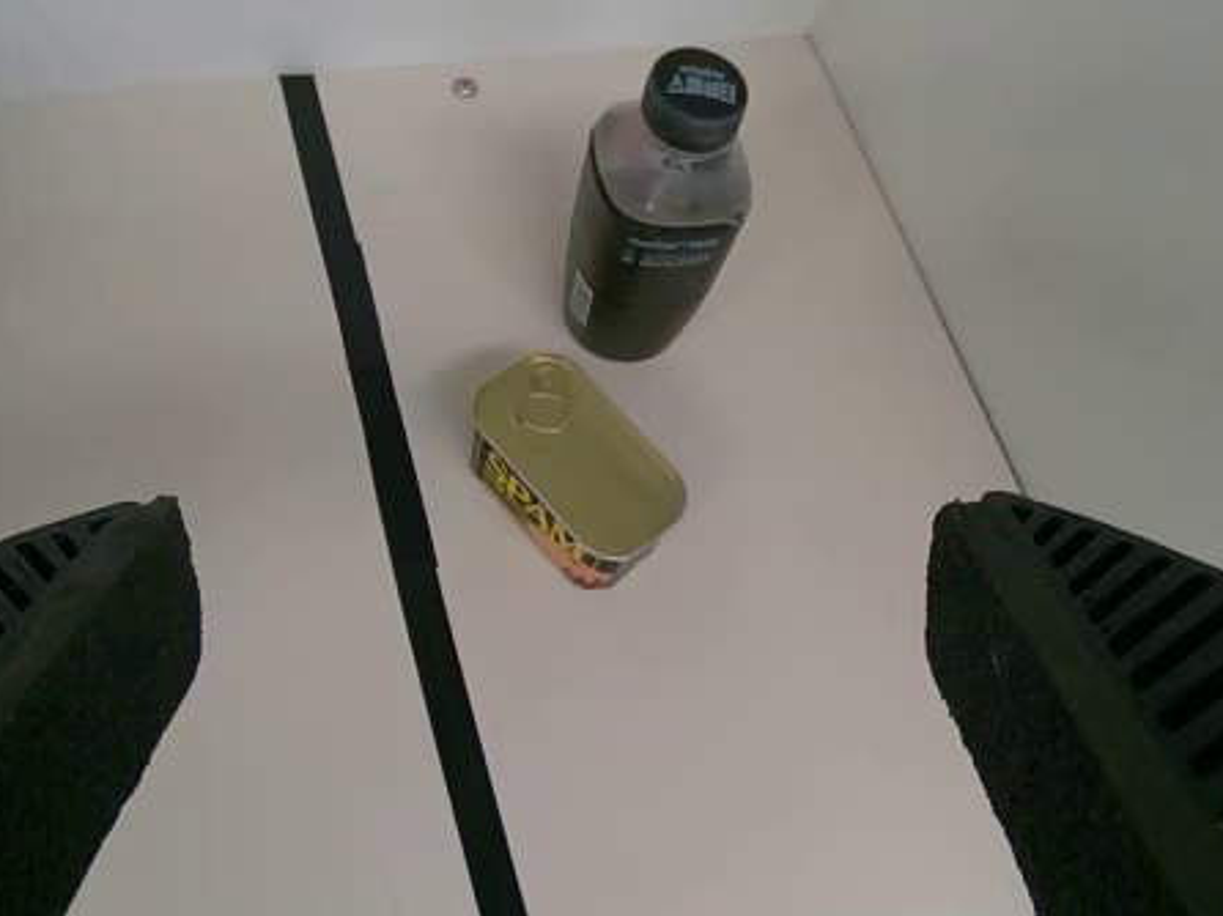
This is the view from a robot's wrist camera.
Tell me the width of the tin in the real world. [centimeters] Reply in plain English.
I'd estimate 6.5 centimetres.
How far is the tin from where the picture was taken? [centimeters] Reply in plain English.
It's roughly 46.4 centimetres from the lens.
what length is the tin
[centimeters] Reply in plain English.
close to 10.3 centimetres
